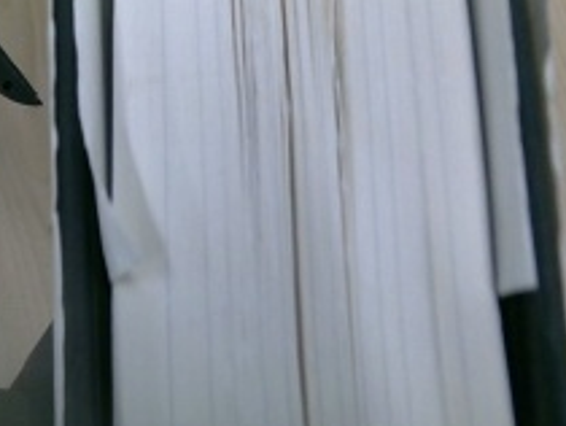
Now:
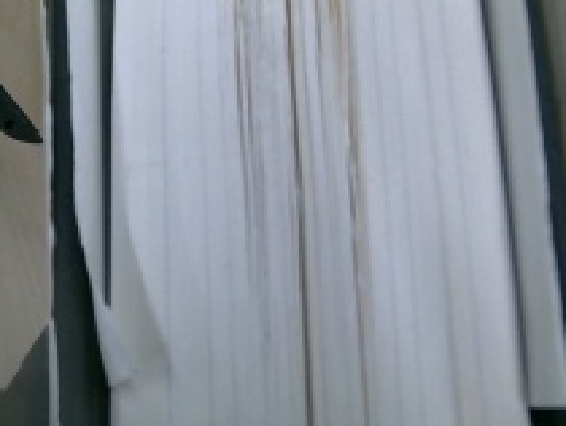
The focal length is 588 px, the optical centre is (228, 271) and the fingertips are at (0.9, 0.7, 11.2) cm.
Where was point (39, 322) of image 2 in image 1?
[38, 314]
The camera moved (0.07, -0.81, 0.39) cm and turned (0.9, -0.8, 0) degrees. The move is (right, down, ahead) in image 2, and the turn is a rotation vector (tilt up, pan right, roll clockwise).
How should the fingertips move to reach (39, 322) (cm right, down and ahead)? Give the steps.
Same point in image 1: (38, 314)
Lens distortion: small
Without the rotation = (38, 314) rotated by (-0.9, 0.8, 0) degrees = (47, 323)
Parallax in x = 47 - 39 = 8 px, too small to triangulate
Estimated depth: about 26.4 cm
Right of the camera = (x - centre x) * depth / focal length = (39 - 228) * 26.4 / 588 = -8.5 cm
Down from the camera = (y - centre y) * depth / focal length = (322 - 271) * 26.4 / 588 = 2.3 cm
Offset = (right, down, depth) - fingertips = (-8.5, 2.3, 26.4) - (0.9, 0.7, 11.2) = (-9.4, 1.6, 15.2) cm
Is that point where the fingertips would close? no
